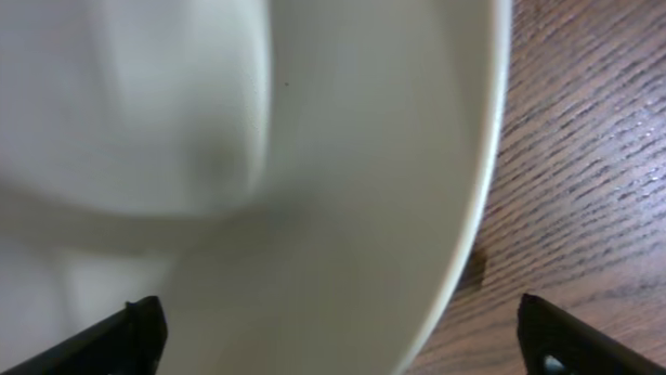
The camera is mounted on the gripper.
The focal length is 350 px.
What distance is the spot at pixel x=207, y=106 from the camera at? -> 9.7 centimeters
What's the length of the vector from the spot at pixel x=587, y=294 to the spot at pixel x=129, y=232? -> 14.8 centimeters
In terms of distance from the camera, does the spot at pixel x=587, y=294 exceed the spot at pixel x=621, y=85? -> Yes
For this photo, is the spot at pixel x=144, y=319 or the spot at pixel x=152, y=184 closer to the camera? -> The spot at pixel x=144, y=319
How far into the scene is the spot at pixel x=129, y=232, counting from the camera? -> 11.9 centimeters
